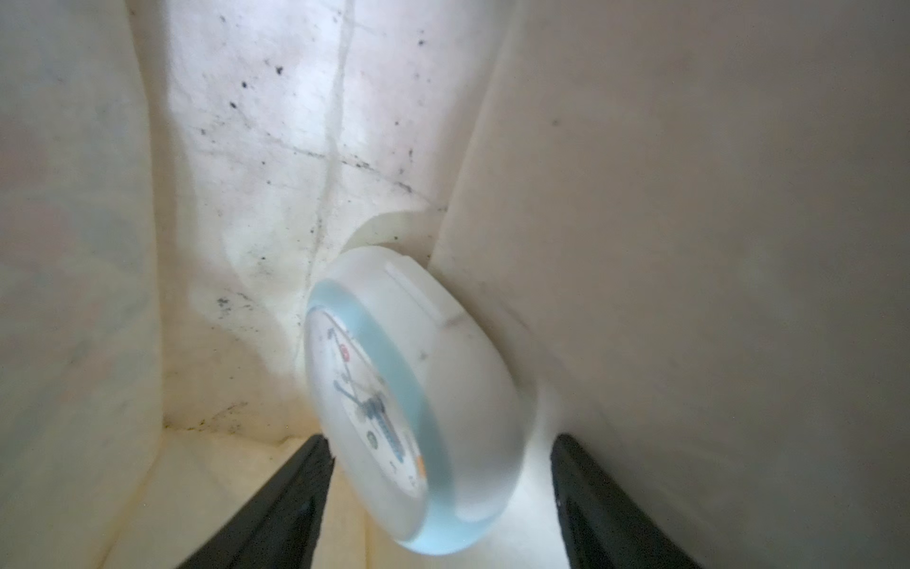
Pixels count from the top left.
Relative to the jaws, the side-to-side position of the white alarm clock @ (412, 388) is 1cm left.
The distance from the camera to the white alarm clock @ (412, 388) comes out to 8cm.
